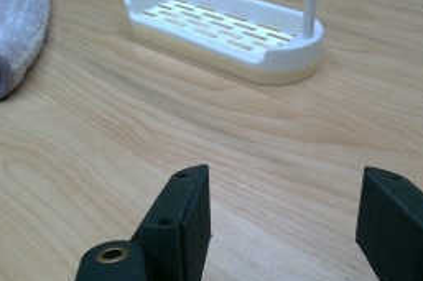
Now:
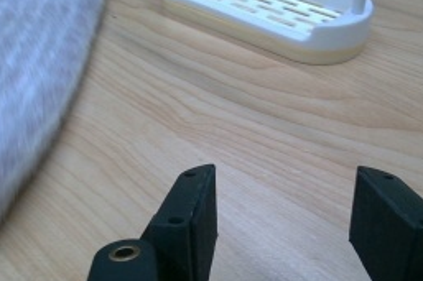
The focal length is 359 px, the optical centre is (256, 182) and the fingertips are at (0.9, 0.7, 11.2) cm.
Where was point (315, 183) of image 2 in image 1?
[259, 196]
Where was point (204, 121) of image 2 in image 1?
[160, 140]
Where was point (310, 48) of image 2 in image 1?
[266, 70]
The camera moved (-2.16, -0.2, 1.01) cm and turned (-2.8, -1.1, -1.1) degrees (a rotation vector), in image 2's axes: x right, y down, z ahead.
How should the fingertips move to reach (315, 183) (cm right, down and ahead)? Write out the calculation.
Same point in image 1: (259, 196)
Lens distortion: small
Corrected for the turn = (259, 196) rotated by (2.8, 1.1, 1.1) degrees = (266, 179)
Parallax in x = 266 − 315 = -49 px
Pixels from centre = 266 − 256 = 10 px
Depth = (focal length × move right − pixels from centre × move ahead) ÷ parallax = (359 × (-2.16) − 10 × 1.01) ÷ (-49) = (-775.44 − 10.1) ÷ (-49) = -785.54 ÷ (-49) = 16.0 cm
Right of the camera = (x − centre x) × depth ÷ focal length = (315 − 256) × 16.0 ÷ 359 = 2.6 cm
Down from the camera = (y − centre y) × depth ÷ focal length = (183 − 182) × 16.0 ÷ 359 = 0.0 cm
From the fingertips = (right, down, depth) − fingertips = (2.6, 0.0, 16.0) − (0.9, 0.7, 11.2) = (1.7, -0.7, 4.8) cm
Between the fingers? no
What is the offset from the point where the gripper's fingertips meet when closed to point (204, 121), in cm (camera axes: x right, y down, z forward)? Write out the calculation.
Same point in image 1: (160, 140)
Lens distortion: small
Corrected for the turn = (160, 140) rotated by (2.8, 1.1, 1.1) degrees = (168, 121)
Parallax in x = 168 − 204 = -36 px
Pixels from centre = 168 − 256 = -88 px
Depth = (focal length × move right − pixels from centre × move ahead) ÷ parallax = (359 × (-2.16) − (-88) × 1.01) ÷ (-36) = (-775.44 − (-88.88)) ÷ (-36) = -686.56 ÷ (-36) = 19.1 cm
Right of the camera = (x − centre x) × depth ÷ focal length = (204 − 256) × 19.1 ÷ 359 = -2.8 cm
Down from the camera = (y − centre y) × depth ÷ focal length = (121 − 182) × 19.1 ÷ 359 = -3.2 cm
From the fingertips = (right, down, depth) − fingertips = (-2.8, -3.2, 19.1) − (0.9, 0.7, 11.2) = (-3.7, -3.9, 7.9) cm
Between the fingers? no
